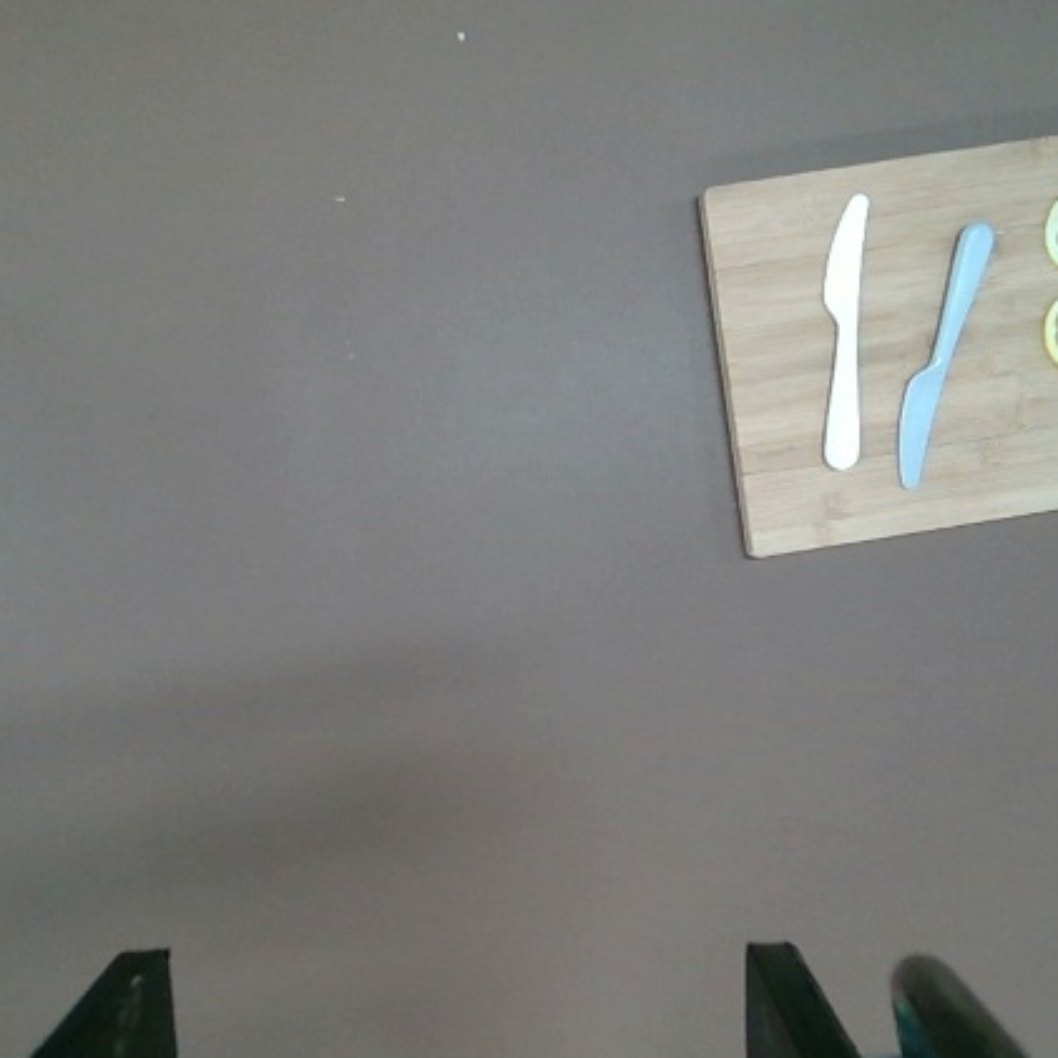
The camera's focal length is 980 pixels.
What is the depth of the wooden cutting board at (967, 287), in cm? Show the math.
True size ≈ 24.1 cm
Edges: (947, 154), (1002, 517)
Size in pixels = √((1002 − 947)² + (517 − 154)²) = 367 px
Distance = focal length × true size / size in pixels = 980 × 24.1 / 367 = 64.4 cm
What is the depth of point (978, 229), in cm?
63.3
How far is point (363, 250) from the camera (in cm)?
62.7
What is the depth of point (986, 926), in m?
0.691
